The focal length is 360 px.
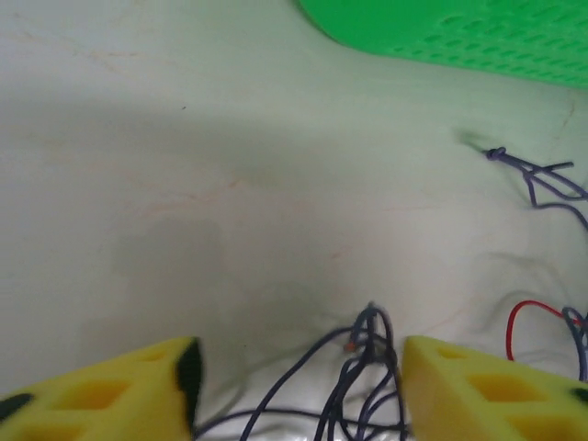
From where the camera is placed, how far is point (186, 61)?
0.116 m

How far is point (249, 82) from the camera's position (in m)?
0.122

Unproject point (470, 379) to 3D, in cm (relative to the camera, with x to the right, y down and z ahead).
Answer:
(3.4, 3.1, 6.9)

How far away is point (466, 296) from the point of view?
0.468ft

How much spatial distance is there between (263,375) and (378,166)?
8.3 cm

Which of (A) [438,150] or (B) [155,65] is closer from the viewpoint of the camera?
(B) [155,65]

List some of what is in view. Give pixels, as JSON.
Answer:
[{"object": "dark cable", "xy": [367, 340]}, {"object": "red cable", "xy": [526, 302]}]

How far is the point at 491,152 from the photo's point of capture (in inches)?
5.98

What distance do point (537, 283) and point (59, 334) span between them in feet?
0.590

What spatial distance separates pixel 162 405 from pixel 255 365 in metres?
0.046

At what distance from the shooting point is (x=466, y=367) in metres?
0.072

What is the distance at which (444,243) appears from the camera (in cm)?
14.1

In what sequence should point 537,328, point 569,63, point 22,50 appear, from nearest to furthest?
point 22,50
point 569,63
point 537,328

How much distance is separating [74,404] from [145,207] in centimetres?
5.7

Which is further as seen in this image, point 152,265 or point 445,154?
point 445,154

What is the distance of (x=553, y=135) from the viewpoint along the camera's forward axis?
0.165m

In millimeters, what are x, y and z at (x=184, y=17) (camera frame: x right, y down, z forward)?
(-36, -66, 117)

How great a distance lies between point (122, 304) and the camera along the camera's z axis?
0.343 feet
